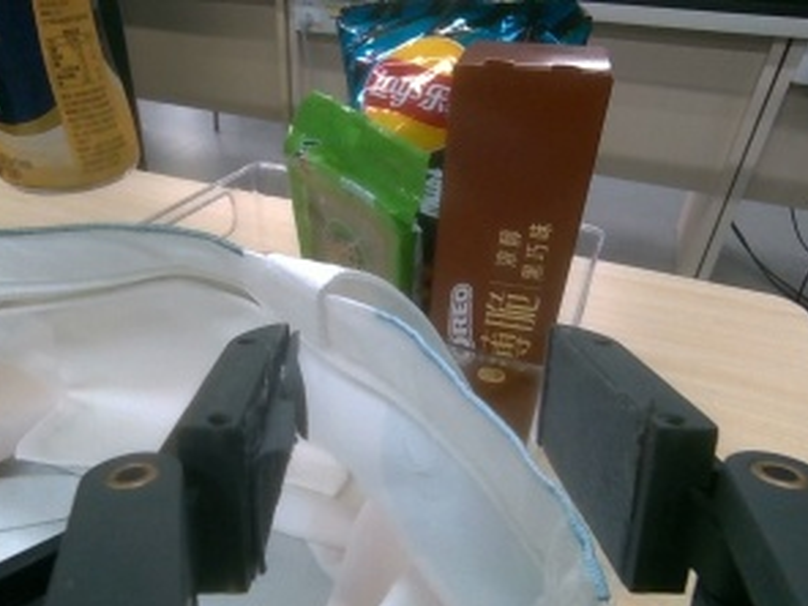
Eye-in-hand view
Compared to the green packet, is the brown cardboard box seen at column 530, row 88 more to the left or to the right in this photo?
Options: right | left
right
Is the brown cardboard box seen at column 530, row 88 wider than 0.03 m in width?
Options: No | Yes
Yes
